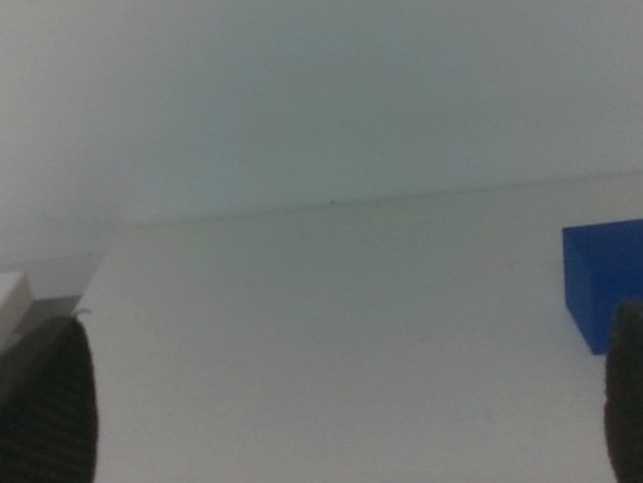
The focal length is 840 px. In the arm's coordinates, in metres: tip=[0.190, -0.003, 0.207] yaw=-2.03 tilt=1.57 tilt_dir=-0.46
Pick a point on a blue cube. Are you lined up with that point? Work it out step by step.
Blue cube: pixel (627, 264)
Spot straight below the gripper: below the image
Gap right in the image ≈ 0.136 m
Gap up in the image ≈ 0.279 m
Image right, in the arm's axes = (cos(yaw), sin(yaw)) = (cos(-2.03), sin(-2.03)) = (-0.443, -0.896)
Image up, in the arm's axes = (-sin(yaw), cos(yaw)) = (0.896, -0.443)
Move = gap right × image right + gap up × image up = 0.136 × (-0.443, -0.896) + 0.279 × (0.896, -0.443) = (0.190, -0.245) m
New position = tip + move = (0.190, -0.003) + (0.190, -0.245) = (0.380, -0.248) m
Distance to move = √(0.190² + (-0.245)²) = 0.310 m
Lined up (within 0.02 m)? 0.310 ≥ 0.02, so no
